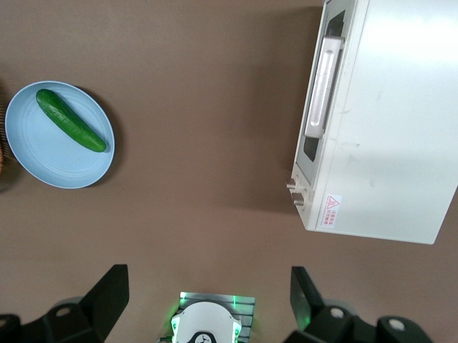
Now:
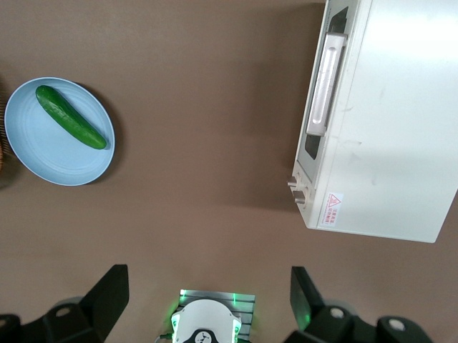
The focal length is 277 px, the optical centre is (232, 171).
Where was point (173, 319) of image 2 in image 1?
[173, 322]
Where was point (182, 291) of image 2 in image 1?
[182, 294]
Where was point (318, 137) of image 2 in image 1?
[316, 139]
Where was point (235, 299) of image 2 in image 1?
[235, 302]
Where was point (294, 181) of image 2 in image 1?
[293, 183]
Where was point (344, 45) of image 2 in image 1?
[341, 48]
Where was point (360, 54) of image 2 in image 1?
[357, 57]
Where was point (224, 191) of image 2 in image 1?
[223, 193]
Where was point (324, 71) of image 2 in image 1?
[321, 73]
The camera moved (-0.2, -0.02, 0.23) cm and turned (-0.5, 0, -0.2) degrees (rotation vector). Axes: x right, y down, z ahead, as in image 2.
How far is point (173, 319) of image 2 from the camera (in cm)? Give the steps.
Same point in image 1: (173, 322)
Lens distortion: small
With the camera's turn undone = (173, 322) rotated by (0.5, 0, 0.2) degrees = (173, 319)
Parallax in x = 173 − 173 = 0 px, too small to triangulate
Depth by eye ≈ 72.5 cm
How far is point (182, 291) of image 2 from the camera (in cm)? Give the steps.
Same point in image 1: (182, 294)
Lens distortion: small
With the camera's turn undone = (182, 294) rotated by (0.5, 0, 0.2) degrees = (182, 291)
Parallax in x = 182 − 182 = 0 px, too small to triangulate
Depth by eye ≈ 72.4 cm
